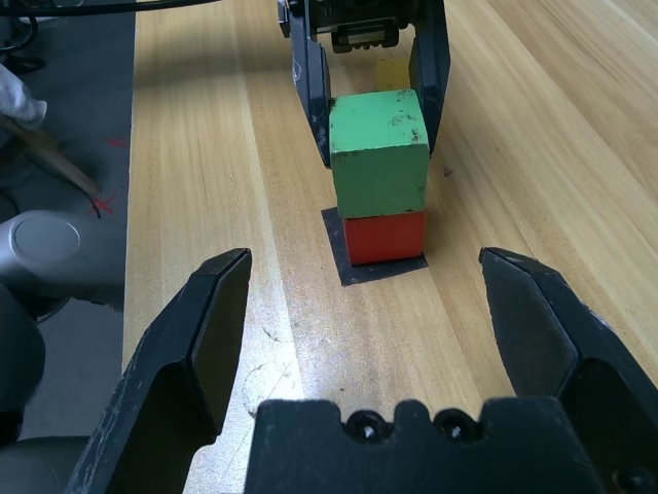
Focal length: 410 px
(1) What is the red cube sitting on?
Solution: a dark square patch on the table
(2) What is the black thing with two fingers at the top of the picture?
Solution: a robot gripper
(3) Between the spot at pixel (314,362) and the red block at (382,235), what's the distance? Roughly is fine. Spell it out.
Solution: Seven centimetres
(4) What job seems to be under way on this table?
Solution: Coloured blocks are being stacked or unstacked by a robot.
